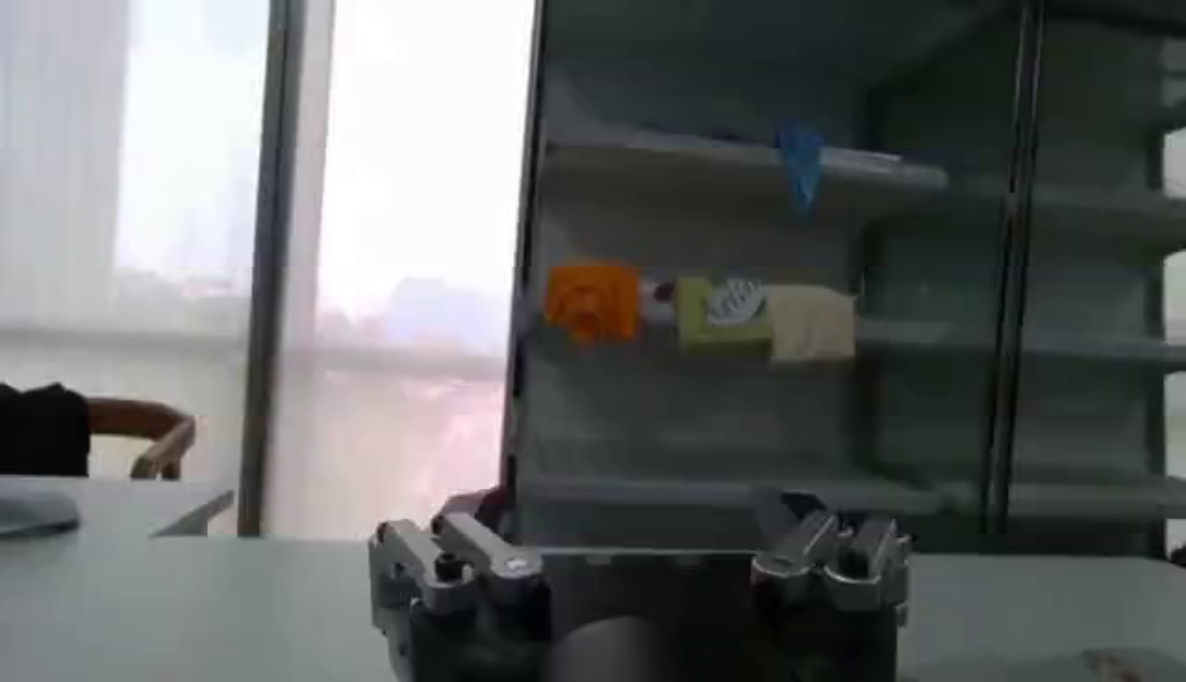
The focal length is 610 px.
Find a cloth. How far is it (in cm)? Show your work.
Pixel: (812, 312)
Edge pixels: (810, 286), (810, 360)
Size in the image = 360 - 286 = 74 px
True size ≈ 15.4 cm
Distance = focal length × true size / size in the image = 610 × 15.4 / 74 = 126.9 cm
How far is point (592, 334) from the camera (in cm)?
118.3
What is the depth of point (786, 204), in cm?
161.6
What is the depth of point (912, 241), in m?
1.483
